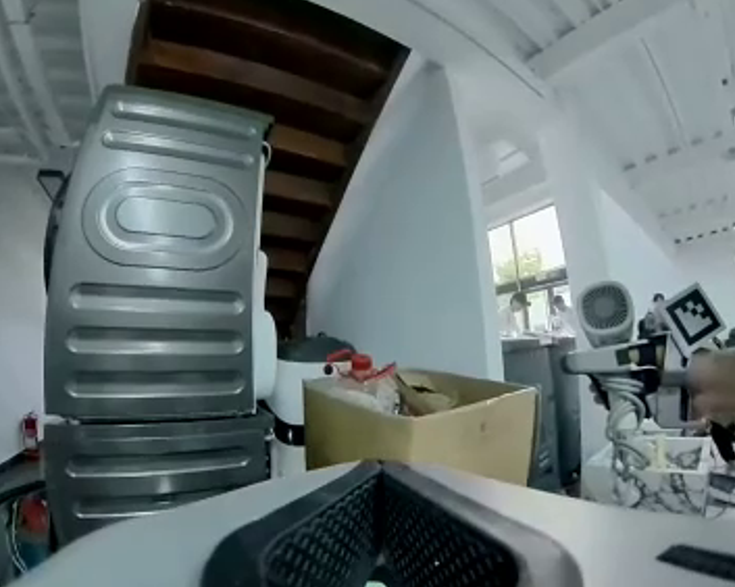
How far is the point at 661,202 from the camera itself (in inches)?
126.92

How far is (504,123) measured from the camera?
7.657 ft

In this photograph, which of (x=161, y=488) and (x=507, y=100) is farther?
(x=507, y=100)

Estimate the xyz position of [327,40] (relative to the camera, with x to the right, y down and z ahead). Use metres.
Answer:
(-0.197, -1.233, 1.305)

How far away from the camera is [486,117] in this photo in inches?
89.24

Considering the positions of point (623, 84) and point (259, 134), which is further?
point (623, 84)

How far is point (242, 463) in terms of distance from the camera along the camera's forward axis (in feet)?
2.194

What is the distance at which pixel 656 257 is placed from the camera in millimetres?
4435

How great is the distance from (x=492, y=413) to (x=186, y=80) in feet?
5.990

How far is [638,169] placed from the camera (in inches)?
98.99

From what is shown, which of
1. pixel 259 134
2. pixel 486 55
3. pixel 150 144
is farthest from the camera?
pixel 486 55

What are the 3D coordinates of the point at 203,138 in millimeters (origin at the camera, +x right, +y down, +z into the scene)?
(-442, -420, 754)

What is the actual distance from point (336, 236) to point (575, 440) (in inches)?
81.11

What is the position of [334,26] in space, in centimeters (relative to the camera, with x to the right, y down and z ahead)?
(-17.2, -133.7, 131.0)

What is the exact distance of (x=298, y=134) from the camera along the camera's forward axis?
1.666 metres

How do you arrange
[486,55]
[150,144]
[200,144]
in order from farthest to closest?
[486,55] > [200,144] > [150,144]

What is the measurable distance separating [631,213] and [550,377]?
9.166 feet

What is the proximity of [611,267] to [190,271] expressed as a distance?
1.913 meters

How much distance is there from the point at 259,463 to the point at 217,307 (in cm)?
39.3

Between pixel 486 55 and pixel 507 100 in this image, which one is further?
pixel 507 100

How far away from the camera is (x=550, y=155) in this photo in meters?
1.772

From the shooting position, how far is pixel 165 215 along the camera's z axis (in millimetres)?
678

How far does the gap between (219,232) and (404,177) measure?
3.709 feet
